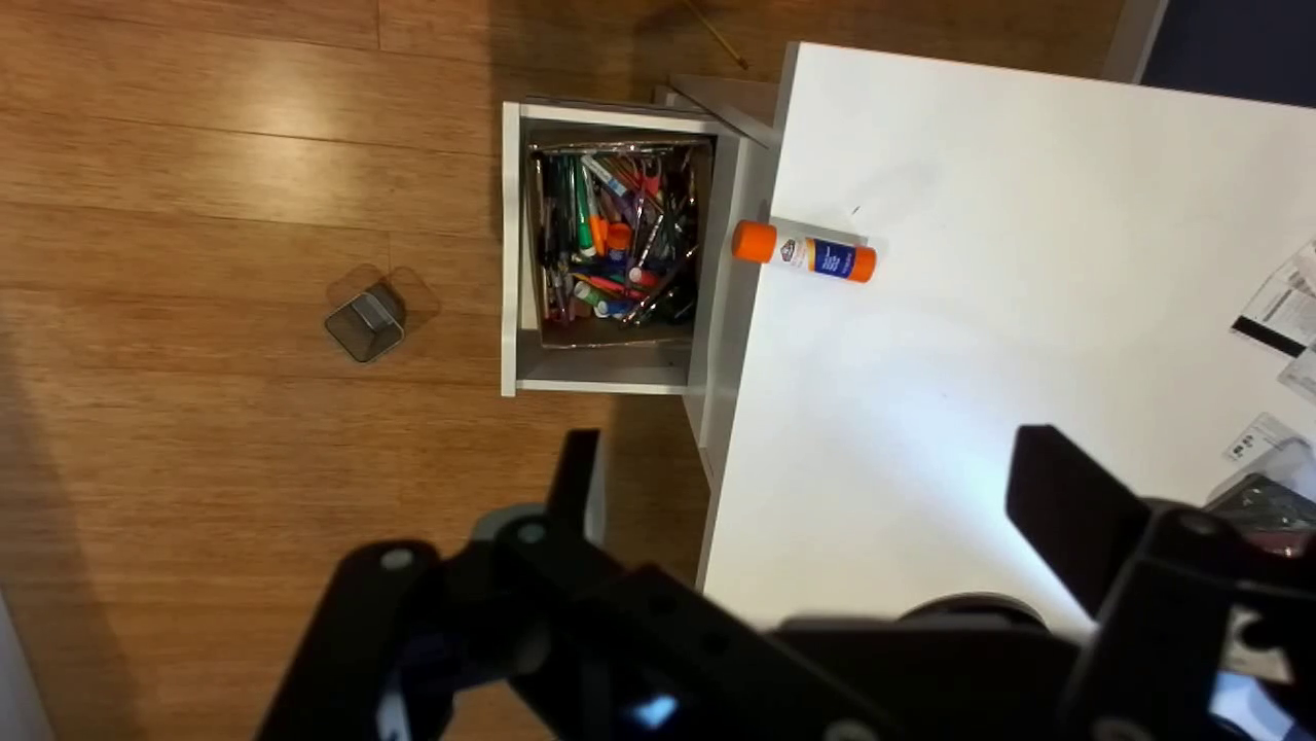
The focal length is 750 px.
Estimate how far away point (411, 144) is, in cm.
120.1
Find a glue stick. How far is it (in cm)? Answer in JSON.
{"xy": [769, 245], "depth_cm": 53.5}
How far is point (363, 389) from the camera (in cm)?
137.0
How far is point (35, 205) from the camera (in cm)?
116.5
